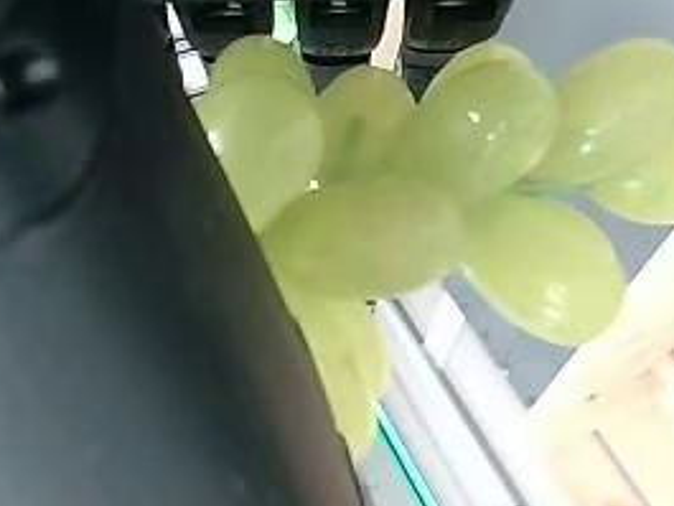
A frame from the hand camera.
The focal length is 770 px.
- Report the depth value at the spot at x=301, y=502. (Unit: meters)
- 0.071 m
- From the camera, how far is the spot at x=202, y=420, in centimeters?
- 6.2 cm
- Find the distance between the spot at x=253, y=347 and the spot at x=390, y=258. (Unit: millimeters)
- 42 mm
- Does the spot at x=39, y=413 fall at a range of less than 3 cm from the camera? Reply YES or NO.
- NO
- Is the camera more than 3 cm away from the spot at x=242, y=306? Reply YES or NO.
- YES
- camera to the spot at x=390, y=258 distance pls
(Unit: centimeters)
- 10.4 cm
